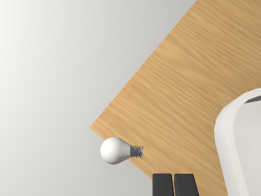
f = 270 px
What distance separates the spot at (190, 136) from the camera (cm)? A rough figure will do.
26
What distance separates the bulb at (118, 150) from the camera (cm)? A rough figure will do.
24
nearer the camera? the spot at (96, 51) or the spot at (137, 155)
spot at (137, 155)
